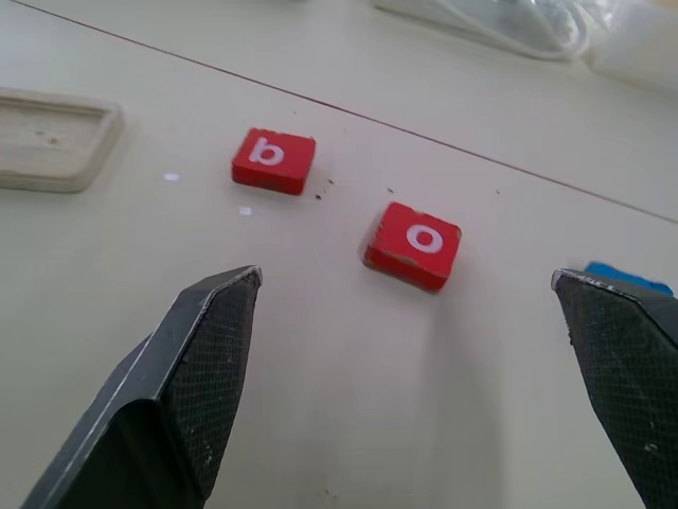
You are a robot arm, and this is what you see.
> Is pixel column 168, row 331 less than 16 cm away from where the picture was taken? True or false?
true
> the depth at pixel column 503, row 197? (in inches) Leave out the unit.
7.1
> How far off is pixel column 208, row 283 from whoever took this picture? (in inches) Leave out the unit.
3.2
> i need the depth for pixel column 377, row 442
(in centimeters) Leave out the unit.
10.2
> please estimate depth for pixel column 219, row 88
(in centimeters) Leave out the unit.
20.1
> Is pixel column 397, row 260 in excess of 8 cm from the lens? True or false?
true
